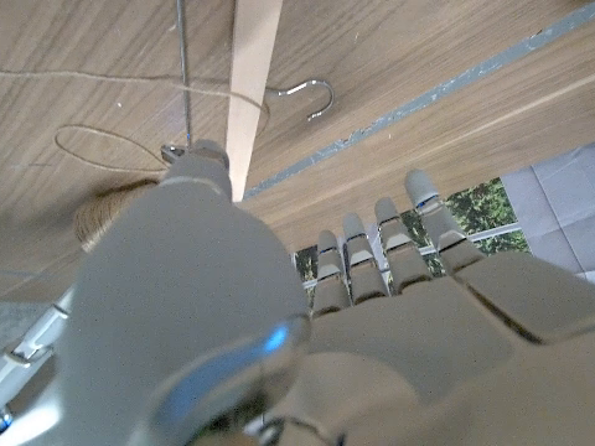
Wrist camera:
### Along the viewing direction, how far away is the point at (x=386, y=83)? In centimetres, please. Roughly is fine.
approximately 27 cm

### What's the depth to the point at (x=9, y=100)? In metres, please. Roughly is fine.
approximately 0.25 m

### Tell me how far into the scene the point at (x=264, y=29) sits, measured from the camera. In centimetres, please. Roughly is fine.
approximately 21 cm

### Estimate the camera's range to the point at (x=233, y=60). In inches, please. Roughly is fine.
approximately 9 in

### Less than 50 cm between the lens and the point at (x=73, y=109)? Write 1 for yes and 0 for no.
1

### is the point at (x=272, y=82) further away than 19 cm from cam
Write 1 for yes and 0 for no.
1

